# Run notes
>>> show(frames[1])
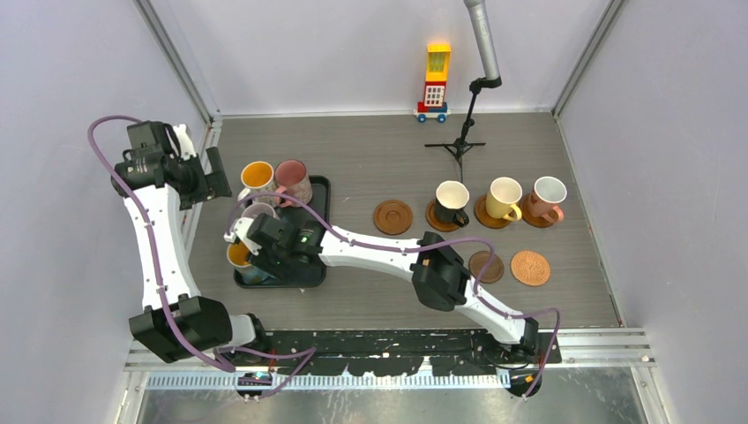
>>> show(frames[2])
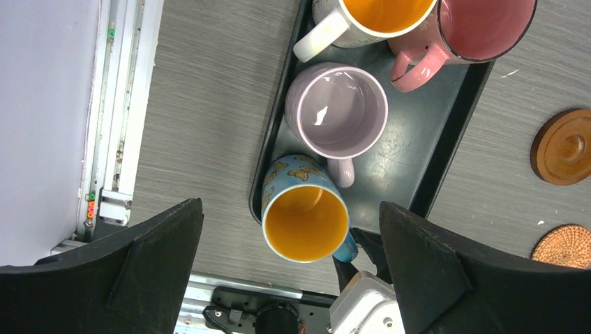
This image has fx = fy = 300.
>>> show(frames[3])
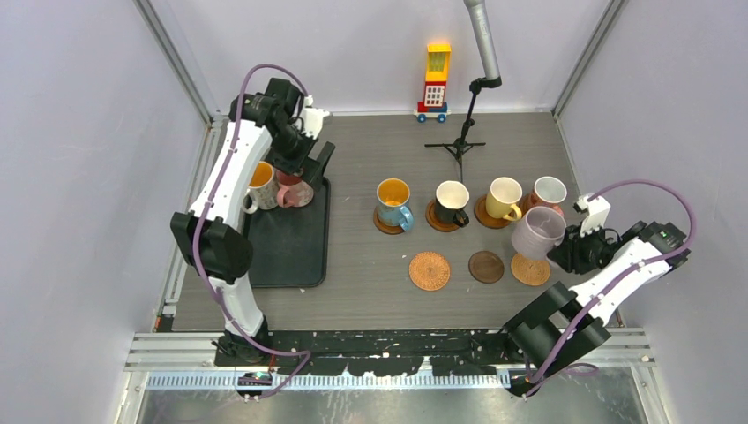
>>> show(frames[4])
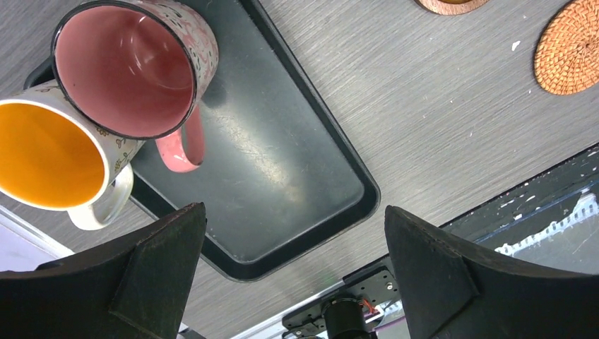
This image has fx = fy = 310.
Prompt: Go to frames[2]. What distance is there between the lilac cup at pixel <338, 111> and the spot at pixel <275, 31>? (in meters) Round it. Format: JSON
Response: {"answer_m": 0.12}

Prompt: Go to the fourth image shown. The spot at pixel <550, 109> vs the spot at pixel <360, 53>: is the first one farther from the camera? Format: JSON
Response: {"answer": true}

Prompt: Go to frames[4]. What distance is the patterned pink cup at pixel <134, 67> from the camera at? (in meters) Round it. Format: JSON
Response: {"answer_m": 0.29}

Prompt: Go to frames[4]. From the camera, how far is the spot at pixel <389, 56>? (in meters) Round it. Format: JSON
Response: {"answer_m": 0.32}

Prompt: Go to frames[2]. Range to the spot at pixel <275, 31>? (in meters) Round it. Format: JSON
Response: {"answer_m": 0.35}

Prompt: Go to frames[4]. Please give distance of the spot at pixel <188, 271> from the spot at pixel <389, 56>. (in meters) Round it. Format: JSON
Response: {"answer_m": 0.29}

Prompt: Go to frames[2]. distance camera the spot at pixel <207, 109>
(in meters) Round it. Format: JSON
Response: {"answer_m": 0.36}

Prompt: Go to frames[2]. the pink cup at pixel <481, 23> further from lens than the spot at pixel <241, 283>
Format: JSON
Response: {"answer": false}

